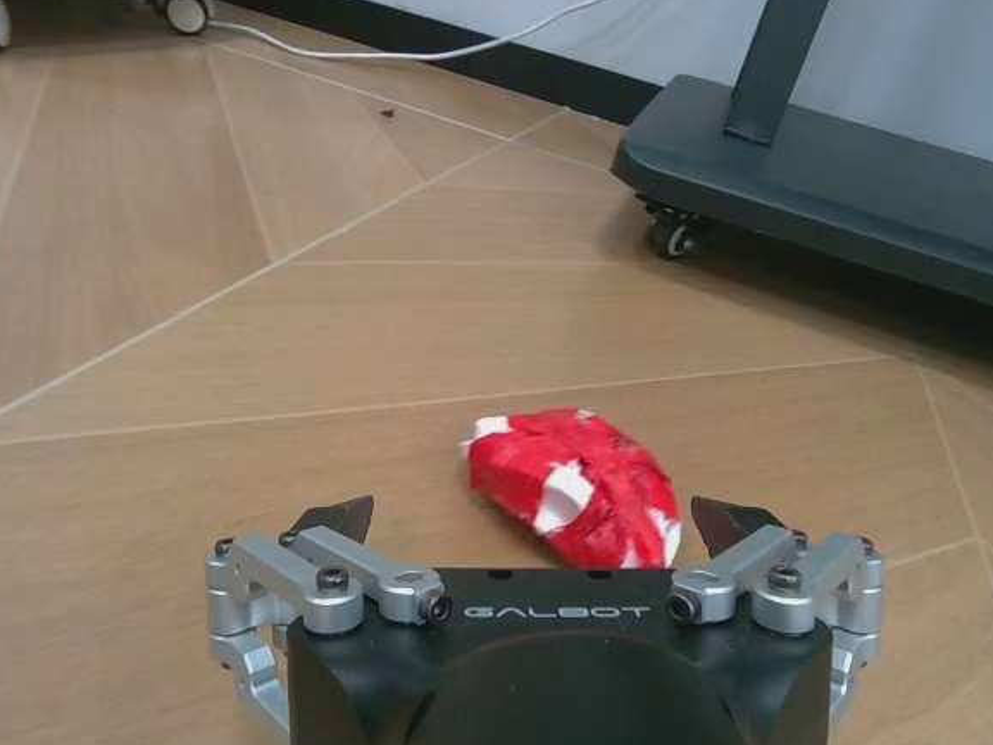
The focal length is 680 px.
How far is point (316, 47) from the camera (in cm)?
91.6
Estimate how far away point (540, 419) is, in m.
0.285
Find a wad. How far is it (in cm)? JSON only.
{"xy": [574, 485], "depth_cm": 24.0}
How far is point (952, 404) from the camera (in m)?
0.435
